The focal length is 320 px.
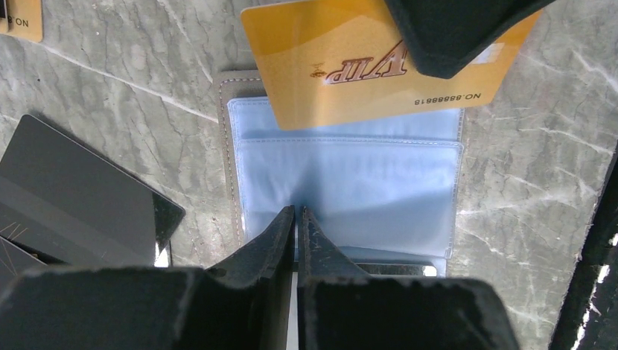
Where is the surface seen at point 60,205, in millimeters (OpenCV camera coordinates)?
(-124, 15, 159)

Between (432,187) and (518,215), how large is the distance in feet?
0.151

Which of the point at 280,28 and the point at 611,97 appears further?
the point at 611,97

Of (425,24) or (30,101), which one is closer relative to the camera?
(425,24)

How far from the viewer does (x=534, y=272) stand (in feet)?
0.508

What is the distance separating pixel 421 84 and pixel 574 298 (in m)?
0.140

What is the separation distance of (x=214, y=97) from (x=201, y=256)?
3.25 inches

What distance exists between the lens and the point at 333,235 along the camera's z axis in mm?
148

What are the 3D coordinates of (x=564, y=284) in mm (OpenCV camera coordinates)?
(126, 54, 156)

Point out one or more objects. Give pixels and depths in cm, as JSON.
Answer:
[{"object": "orange-gold card", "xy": [346, 63], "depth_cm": 10.5}, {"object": "worktop", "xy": [532, 189], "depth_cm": 14.2}, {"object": "card holder", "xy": [227, 144], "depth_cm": 14.8}]

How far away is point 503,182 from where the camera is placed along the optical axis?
0.143 meters

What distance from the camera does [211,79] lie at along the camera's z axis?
0.139m

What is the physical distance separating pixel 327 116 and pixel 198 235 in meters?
0.093

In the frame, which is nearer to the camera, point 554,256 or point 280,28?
point 280,28

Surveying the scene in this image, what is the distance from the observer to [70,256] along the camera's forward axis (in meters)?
0.167

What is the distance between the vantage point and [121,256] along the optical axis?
0.167 meters

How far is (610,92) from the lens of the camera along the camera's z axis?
0.128 m

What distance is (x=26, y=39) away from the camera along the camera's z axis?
5.52 inches
